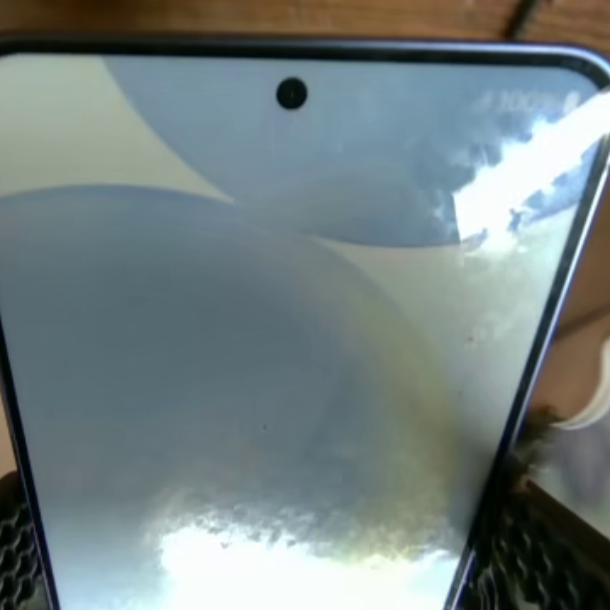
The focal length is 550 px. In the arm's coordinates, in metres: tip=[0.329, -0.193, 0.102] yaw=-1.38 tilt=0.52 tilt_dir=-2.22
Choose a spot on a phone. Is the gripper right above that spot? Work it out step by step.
Phone: pixel (277, 217)
Where the gripper would land: (229, 500)
Offset right in the picture ≈ 0.010 m
Offset up in the picture ≈ 0.052 m
Picture right, in the arm's axes = (cos(yaw), sin(yaw)) = (cos(-1.38), sin(-1.38)) = (0.190, -0.982)
Picture up, in the arm's axes = (-sin(yaw), cos(yaw)) = (0.982, 0.190)
Move = offset right * picture right + offset up * picture up = 0.010 * (0.190, -0.982) + 0.052 * (0.982, 0.190) = (0.053, 0.000) m
Goal = tip + move = (0.329, -0.193) + (0.053, 0.000) = (0.382, -0.193) m
Distance to move = sqrt(0.053^2 + 0.000^2) = 0.053 m
Lined up (within 0.02 m)? 0.053 >= 0.02, so no
